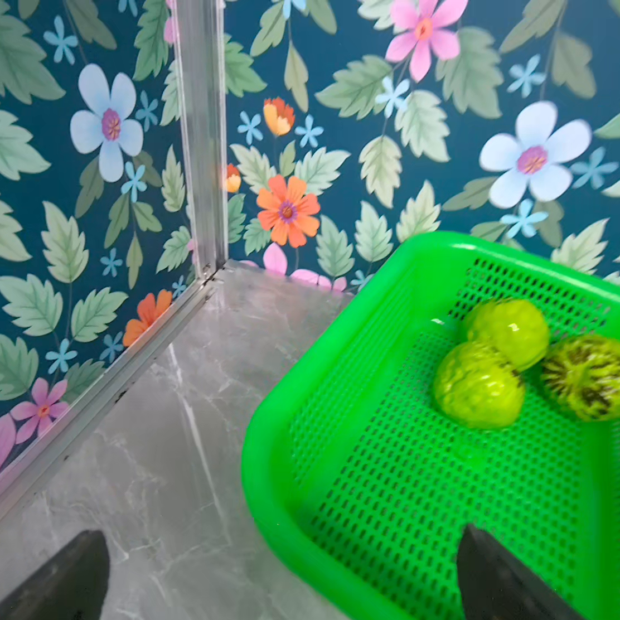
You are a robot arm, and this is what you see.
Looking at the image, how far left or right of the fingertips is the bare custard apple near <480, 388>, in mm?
154 millimeters to the right.

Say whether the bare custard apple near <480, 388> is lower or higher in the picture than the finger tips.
Higher.

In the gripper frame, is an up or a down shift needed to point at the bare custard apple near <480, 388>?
Down.

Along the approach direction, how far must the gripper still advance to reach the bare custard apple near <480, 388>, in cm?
Roughly 18.9 centimeters.

